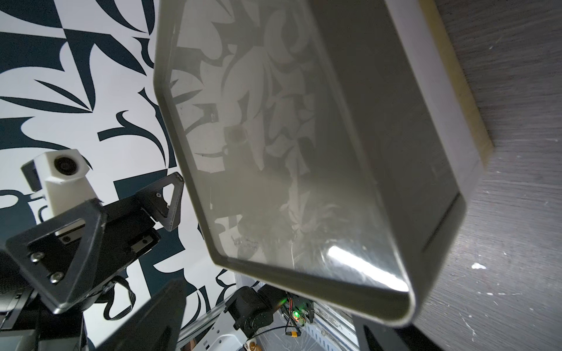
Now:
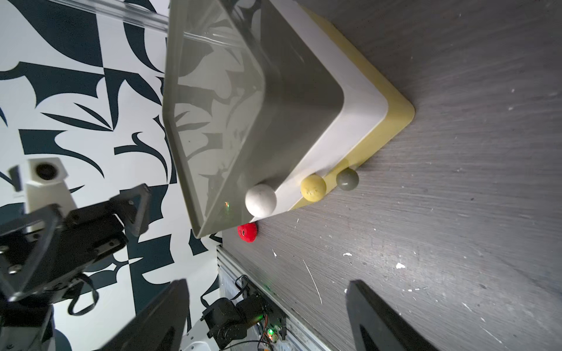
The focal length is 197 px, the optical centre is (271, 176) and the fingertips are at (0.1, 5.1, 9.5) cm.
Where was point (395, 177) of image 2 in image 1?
[487, 160]
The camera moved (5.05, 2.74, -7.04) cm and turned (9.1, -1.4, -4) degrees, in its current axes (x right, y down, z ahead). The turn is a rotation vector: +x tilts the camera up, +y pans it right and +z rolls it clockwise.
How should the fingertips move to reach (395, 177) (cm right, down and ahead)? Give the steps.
Same point in image 1: (487, 160)
Lens distortion: small
Without the rotation = (487, 160) rotated by (-9.1, 1.4, 4) degrees = (499, 207)
Parallax in x = 499 - 395 = 104 px
Pixels from centre = 499 - 271 = 228 px
Depth = (focal length * move right - pixels from centre * move ahead) / parallax = (197 * 5.05 - 228 * (-7.04)) / 104 = (994.85 - (-1605.12)) / 104 = 2599.97 / 104 = 25.0 cm
Right of the camera = (x - centre x) * depth / focal length = (395 - 271) * 25.0 / 197 = 15.7 cm
Down from the camera = (y - centre y) * depth / focal length = (177 - 176) * 25.0 / 197 = 0.1 cm
From the fingertips = (right, down, depth) - fingertips = (15.7, 0.1, 25.0) - (0.1, 5.1, 9.5) = (15.6, -5.0, 15.5) cm
Between the fingers? no
